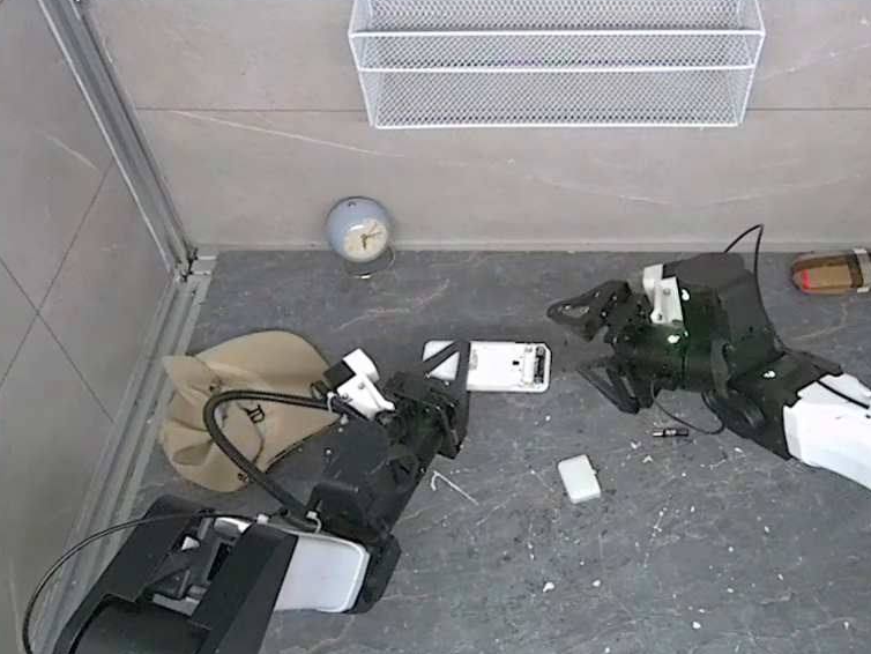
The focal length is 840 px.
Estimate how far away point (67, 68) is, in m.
0.989
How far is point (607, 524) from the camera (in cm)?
95.4
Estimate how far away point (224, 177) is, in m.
1.164
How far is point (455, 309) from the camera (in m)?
1.165
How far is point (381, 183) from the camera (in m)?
1.182
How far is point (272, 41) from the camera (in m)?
1.006
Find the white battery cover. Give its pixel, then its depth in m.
(580, 477), 0.990 m
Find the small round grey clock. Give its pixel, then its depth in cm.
(358, 227), 115.9 cm
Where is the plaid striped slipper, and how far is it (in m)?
(865, 270), 1.162 m
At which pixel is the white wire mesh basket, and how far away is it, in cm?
(425, 64), 95.3 cm
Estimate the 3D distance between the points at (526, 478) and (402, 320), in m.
0.299
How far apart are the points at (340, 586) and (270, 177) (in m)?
0.680
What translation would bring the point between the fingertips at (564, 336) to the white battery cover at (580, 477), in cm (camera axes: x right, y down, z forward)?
2.2, 16.8, 12.8
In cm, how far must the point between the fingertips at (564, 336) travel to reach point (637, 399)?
10.4
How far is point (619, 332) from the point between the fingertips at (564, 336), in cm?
11.1
